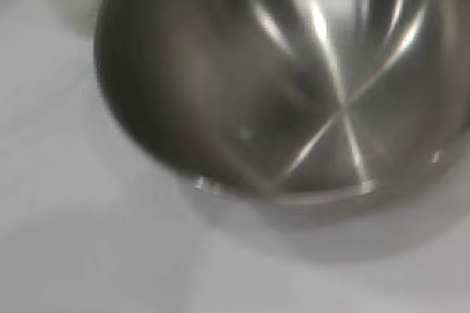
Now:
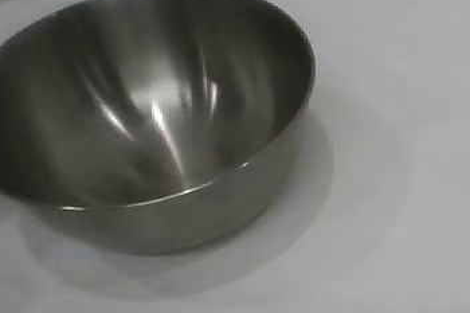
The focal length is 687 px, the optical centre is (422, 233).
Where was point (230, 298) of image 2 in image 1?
[372, 280]
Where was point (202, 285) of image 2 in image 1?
[344, 255]
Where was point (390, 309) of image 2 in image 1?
out of view
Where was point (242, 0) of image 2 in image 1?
out of view
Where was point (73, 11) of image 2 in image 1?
out of view
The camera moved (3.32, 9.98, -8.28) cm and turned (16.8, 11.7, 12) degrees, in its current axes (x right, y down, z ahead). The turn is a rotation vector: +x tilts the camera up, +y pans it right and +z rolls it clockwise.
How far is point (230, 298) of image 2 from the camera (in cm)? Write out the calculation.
Match in image 1: (372, 280)
Lens distortion: small
With the camera's turn undone = (372, 280) rotated by (-16.8, -11.7, -12) degrees = (253, 524)
Shift in y = 524 - 298 = 226 px
Pixels from centre = 524 - 233 = 291 px
Depth = (focal length * move down - pixels from centre * move ahead) / shift = (687 * 9.98 - 291 * (-8.28)) / 226 = (6856.26 - (-2409.48)) / 226 = 9265.74 / 226 = 41.0 cm
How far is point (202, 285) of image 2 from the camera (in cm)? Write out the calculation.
Match in image 1: (344, 255)
Lens distortion: small
With the camera's turn undone = (344, 255) rotated by (-16.8, -11.7, -12) degrees = (217, 504)
Shift in y = 504 - 285 = 219 px
Pixels from centre = 504 - 233 = 271 px
Depth = (focal length * move down - pixels from centre * move ahead) / shift = (687 * 9.98 - 271 * (-8.28)) / 219 = (6856.26 - (-2243.88)) / 219 = 9100.14 / 219 = 41.6 cm
